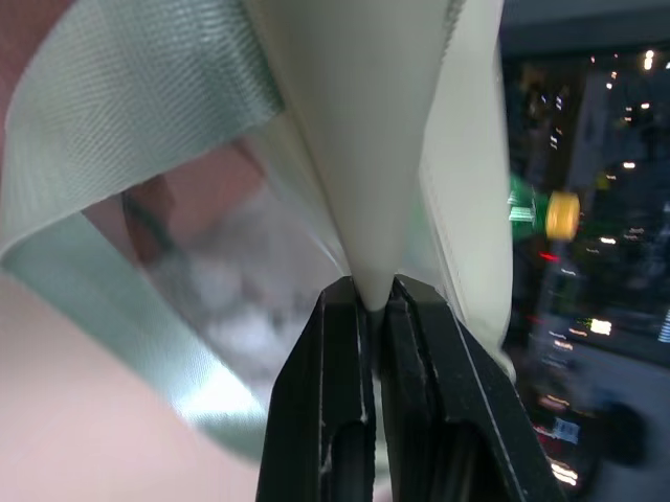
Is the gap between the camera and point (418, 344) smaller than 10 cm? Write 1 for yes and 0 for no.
1
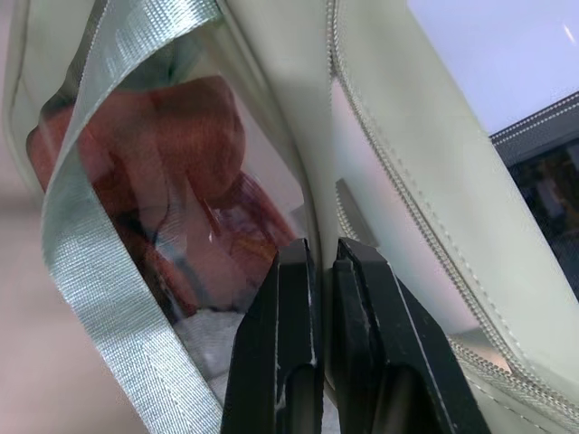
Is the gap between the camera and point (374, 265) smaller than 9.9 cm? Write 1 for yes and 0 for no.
1
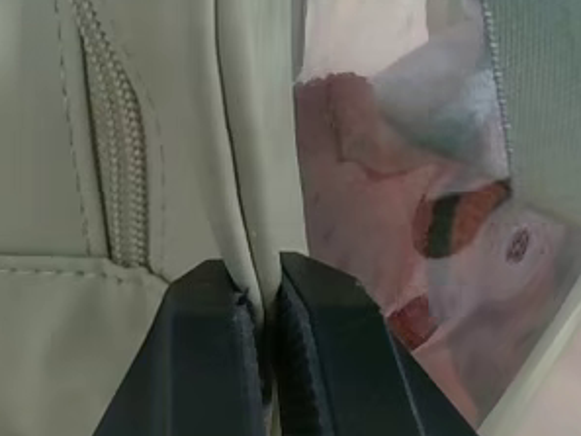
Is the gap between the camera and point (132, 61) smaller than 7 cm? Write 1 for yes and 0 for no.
0
